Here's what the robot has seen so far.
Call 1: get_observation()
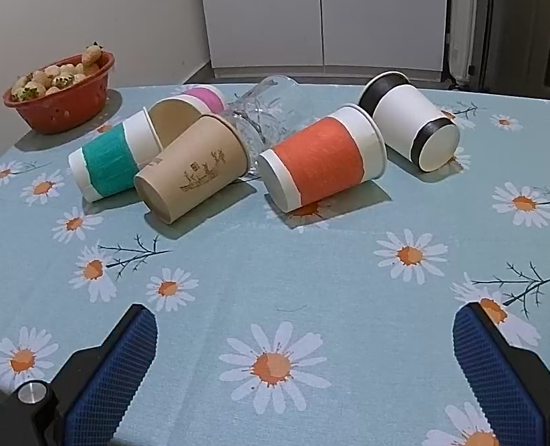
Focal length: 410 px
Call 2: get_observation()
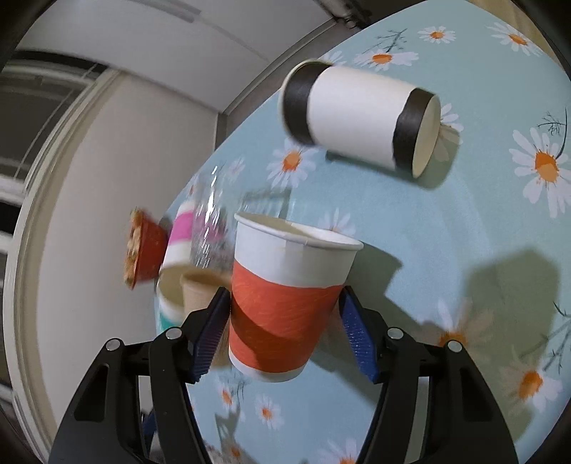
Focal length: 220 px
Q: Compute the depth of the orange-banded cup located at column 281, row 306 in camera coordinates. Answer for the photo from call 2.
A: Estimated at 9.4 cm.
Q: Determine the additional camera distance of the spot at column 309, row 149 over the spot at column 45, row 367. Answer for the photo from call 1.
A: About 7.2 cm further away.
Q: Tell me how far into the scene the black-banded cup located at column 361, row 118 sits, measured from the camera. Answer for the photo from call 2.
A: The depth is 9.8 cm.
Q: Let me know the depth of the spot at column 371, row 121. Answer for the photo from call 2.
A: Estimated at 9.4 cm.
